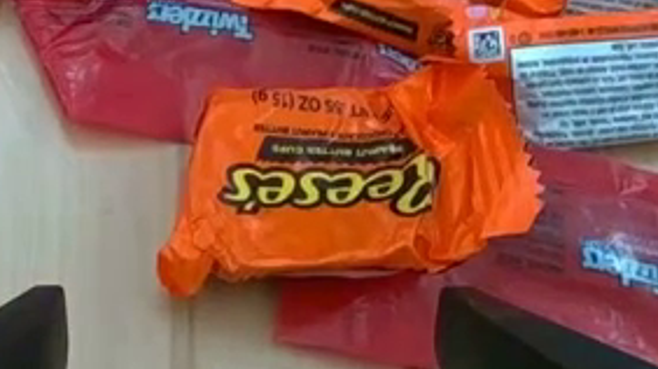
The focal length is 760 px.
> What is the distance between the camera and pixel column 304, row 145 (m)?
Close to 0.160 m.
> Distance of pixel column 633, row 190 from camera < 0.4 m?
yes
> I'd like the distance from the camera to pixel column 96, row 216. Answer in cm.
It's roughly 15.5 cm from the lens.
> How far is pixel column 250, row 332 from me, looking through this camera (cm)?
Approximately 15.1 cm.
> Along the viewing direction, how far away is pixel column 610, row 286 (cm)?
Estimated at 17.0 cm.
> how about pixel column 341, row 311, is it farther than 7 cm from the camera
yes
